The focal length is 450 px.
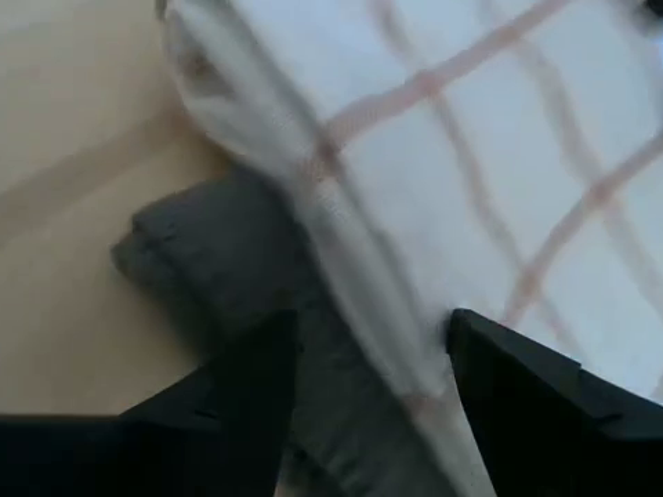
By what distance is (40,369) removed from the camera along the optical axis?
0.317 feet

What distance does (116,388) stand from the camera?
0.103 metres

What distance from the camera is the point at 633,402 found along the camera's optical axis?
6.2cm

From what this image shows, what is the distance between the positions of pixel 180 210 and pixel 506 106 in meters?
0.103

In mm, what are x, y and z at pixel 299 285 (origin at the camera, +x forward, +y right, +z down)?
(119, -9, 10)

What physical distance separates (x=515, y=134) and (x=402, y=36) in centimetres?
4.7

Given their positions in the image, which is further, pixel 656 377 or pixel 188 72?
pixel 656 377

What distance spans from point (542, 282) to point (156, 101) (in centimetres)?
12.3

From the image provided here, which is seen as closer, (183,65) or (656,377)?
(183,65)

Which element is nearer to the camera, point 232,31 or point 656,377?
point 232,31

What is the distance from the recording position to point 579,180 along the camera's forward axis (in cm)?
15.3

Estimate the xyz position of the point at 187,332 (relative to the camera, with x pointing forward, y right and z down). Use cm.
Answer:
(11.3, -3.7, 2.1)

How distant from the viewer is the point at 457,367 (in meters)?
0.098

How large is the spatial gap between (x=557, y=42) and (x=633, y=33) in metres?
0.049

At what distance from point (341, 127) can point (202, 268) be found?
48 millimetres

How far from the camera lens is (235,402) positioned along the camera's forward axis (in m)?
0.062

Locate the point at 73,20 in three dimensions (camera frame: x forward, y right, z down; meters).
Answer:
(0.115, -0.068, -0.060)

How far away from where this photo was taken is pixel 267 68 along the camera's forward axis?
105 millimetres

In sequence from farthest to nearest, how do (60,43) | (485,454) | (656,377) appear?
(656,377), (60,43), (485,454)

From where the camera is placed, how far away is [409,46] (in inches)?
4.99

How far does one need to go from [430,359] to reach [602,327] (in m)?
0.072

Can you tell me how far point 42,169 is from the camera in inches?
4.13

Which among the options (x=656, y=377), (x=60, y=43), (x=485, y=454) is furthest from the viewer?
(x=656, y=377)
